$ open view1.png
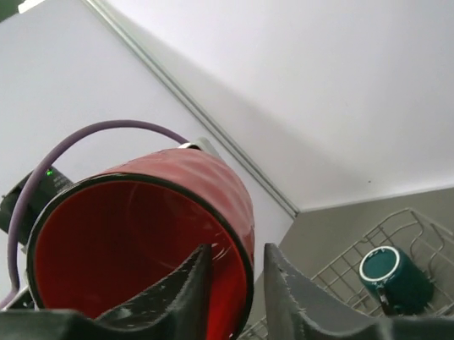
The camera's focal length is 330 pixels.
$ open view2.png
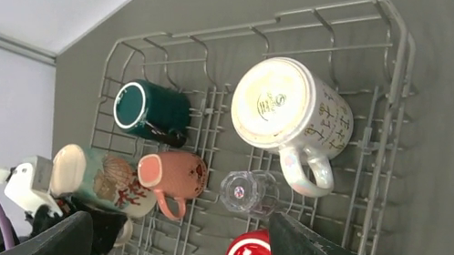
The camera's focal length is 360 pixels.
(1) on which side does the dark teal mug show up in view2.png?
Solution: Left.
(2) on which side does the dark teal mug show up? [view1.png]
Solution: Right.
